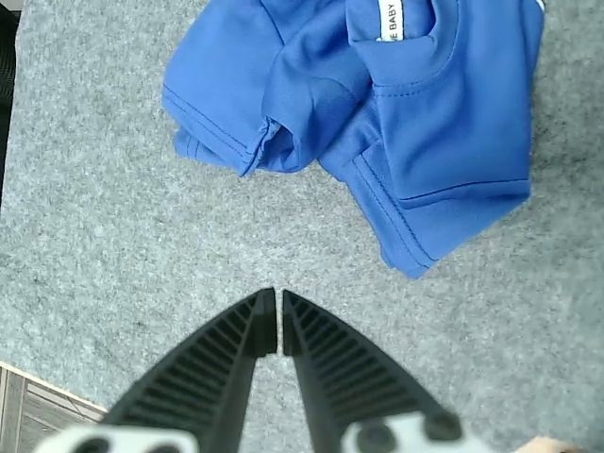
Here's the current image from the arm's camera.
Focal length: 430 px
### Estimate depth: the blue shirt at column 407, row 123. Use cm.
20 centimetres.

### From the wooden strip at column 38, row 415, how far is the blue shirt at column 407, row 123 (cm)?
143 centimetres.

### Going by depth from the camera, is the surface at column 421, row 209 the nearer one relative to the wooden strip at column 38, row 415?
Yes.

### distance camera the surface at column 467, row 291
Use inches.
10 inches.

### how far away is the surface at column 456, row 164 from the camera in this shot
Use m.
0.20 metres.

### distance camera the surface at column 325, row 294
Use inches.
11 inches.

